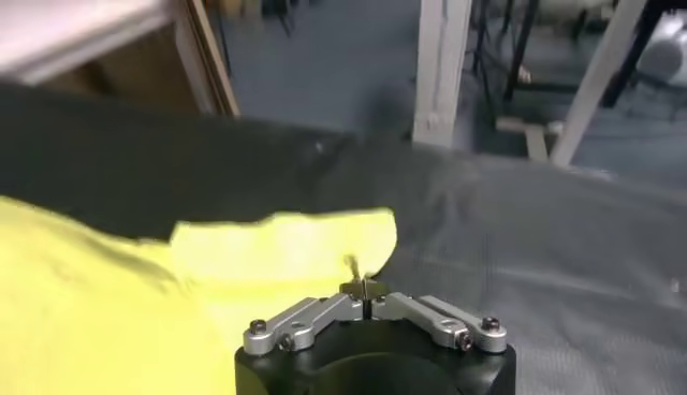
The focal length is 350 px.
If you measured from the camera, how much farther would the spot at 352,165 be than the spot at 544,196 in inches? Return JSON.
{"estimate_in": 2.1}
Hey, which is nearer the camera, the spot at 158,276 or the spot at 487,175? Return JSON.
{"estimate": "spot at 158,276"}
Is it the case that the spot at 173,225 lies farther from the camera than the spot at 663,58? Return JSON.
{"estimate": false}
